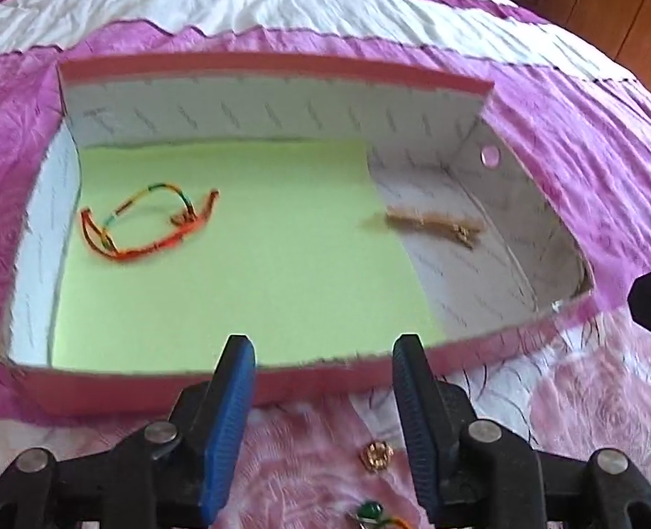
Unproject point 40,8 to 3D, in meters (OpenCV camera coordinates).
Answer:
(-0.395, -0.348, 0.430)

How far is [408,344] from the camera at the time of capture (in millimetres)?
109

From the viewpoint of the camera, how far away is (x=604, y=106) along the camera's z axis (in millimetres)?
530

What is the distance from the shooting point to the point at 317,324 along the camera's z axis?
0.213 meters

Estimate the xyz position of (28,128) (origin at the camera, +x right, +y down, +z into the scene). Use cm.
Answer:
(-21.7, -9.7, 25.4)

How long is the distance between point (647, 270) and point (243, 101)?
340 mm

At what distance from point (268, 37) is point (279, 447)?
406mm

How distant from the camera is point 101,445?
15.2 centimetres

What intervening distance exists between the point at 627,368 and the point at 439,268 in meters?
0.144

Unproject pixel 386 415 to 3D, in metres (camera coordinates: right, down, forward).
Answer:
(0.028, 0.068, 0.189)

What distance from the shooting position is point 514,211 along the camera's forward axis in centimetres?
26.7

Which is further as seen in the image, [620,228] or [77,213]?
[620,228]

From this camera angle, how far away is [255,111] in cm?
24.8

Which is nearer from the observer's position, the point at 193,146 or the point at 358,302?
the point at 358,302

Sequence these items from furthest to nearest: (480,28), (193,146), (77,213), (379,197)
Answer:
1. (480,28)
2. (379,197)
3. (193,146)
4. (77,213)

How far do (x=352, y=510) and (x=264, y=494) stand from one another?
3.6 cm

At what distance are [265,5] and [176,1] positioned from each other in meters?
0.128

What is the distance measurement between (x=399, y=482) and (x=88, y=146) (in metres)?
0.250

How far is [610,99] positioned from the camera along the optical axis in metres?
0.606

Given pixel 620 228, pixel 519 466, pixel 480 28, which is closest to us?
pixel 519 466

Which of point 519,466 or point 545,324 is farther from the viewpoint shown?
point 545,324

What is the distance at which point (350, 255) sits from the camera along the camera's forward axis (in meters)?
0.246

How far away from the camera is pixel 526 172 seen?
0.255 m
